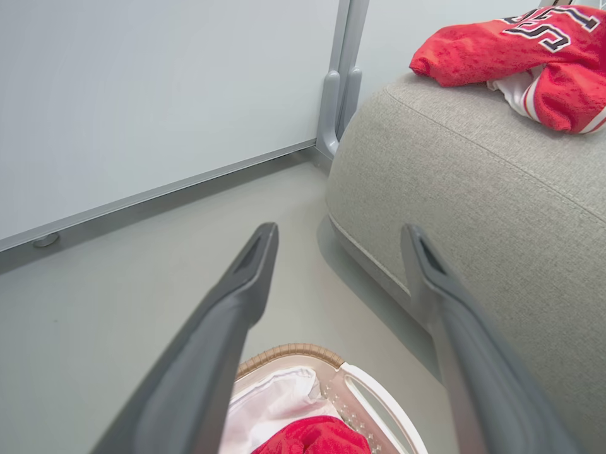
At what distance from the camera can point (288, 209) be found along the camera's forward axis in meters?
0.681

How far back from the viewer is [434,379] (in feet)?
1.504

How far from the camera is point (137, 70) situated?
428 millimetres

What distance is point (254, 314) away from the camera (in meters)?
0.082

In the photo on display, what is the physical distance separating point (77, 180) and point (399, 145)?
0.466 metres

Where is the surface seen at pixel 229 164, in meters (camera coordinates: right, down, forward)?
(-0.146, -0.128, 0.635)

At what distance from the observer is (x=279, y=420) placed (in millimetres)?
351

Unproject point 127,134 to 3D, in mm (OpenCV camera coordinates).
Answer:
(-262, -140, 476)

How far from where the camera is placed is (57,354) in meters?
0.436

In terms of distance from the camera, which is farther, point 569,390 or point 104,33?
point 104,33

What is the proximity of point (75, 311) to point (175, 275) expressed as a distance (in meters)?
0.144

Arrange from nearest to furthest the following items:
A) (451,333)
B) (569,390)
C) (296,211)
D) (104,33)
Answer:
(451,333)
(569,390)
(104,33)
(296,211)

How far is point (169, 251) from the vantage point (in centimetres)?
57.1

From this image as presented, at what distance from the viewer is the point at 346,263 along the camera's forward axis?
595 mm

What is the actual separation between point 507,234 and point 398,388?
0.950 feet

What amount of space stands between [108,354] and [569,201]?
22.81 inches

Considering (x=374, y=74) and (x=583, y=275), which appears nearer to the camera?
(x=583, y=275)

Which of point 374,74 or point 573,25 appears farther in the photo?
point 374,74

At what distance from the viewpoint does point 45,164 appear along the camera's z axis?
17.07 inches

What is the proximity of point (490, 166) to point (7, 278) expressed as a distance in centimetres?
70.1

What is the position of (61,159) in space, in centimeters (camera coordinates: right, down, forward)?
(-33.5, -9.5, 44.3)

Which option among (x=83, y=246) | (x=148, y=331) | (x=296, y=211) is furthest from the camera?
(x=296, y=211)

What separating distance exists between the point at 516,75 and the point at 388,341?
412 mm
